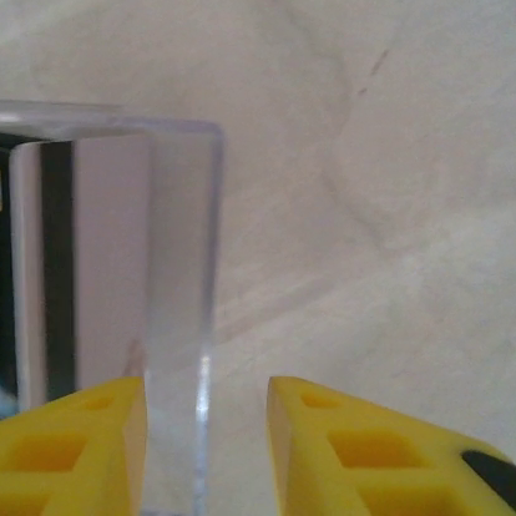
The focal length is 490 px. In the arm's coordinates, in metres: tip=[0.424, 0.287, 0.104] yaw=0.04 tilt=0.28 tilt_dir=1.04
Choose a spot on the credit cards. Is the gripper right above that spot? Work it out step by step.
Credit cards: at (99, 254)
Going straight down, the gripper lands at: (168, 263)
Gap right in the image ≈ -0.020 m
Gap up in the image ≈ 0.019 m
Image right, in the arm's axes = (cos(yaw), sin(yaw)) = (cos(0.04), sin(0.04)) = (0.999, 0.040)
Image up, in the arm's axes = (-sin(yaw), cos(yaw)) = (-0.040, 0.999)
Move = gap right × image right + gap up × image up = -0.020 × (0.999, 0.040) + 0.019 × (-0.040, 0.999) = (-0.021, 0.018) m
Goal = tip + move = (0.424, 0.287) + (-0.021, 0.018) = (0.403, 0.305) m
Length of the move = √((-0.021)² + 0.018²) = 0.028 m
Lined up (within 0.02 m)? 0.028 ≥ 0.02, so no
